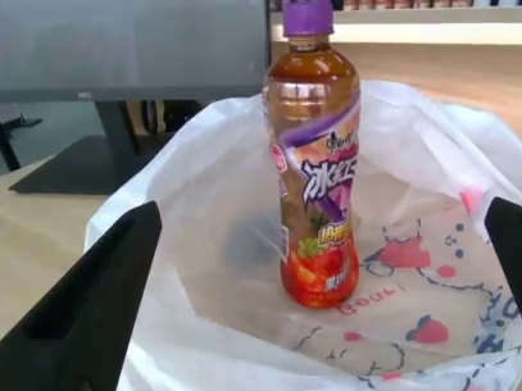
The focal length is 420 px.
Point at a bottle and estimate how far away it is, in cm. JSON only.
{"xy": [313, 82], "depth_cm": 24.2}
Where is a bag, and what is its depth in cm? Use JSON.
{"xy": [446, 350], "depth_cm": 29.2}
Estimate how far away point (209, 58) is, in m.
0.48
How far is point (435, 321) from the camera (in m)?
0.32
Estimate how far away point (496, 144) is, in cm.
31.8
